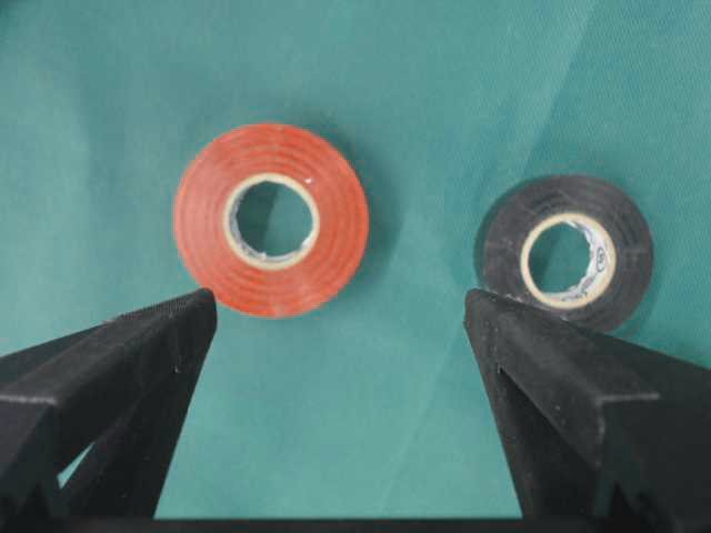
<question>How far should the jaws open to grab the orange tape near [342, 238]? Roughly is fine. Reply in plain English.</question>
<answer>72 millimetres or so.</answer>
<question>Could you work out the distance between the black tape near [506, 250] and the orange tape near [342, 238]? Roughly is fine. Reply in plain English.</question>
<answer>Around 62 millimetres.</answer>
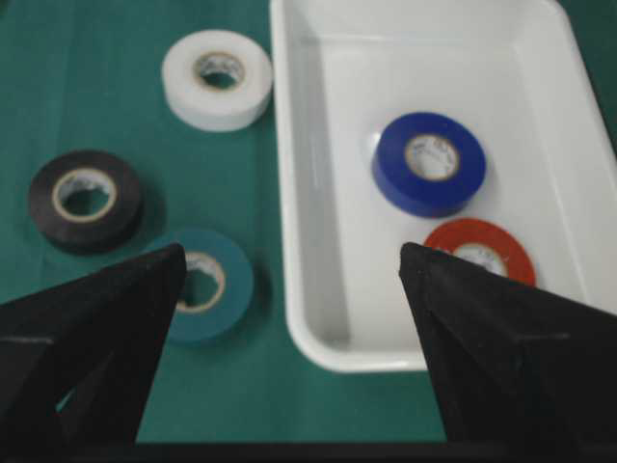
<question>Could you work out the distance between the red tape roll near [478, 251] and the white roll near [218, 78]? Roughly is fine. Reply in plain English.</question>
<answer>Around 220 millimetres.</answer>
